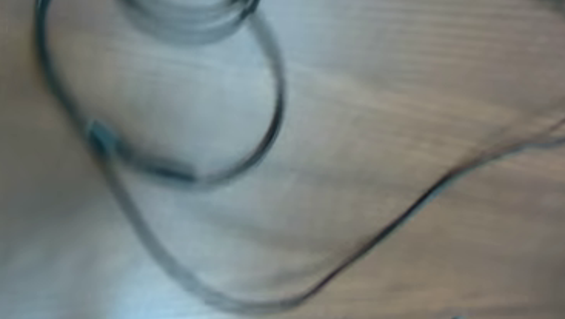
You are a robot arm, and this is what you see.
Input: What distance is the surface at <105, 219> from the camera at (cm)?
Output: Estimated at 36.0 cm.
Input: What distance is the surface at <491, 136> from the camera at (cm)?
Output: Estimated at 44.0 cm.
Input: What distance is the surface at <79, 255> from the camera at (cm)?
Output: Estimated at 36.0 cm.
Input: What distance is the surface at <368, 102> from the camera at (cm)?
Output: Estimated at 40.2 cm.
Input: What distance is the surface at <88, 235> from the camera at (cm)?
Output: Estimated at 35.9 cm.
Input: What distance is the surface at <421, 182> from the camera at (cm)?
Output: Estimated at 43.1 cm.
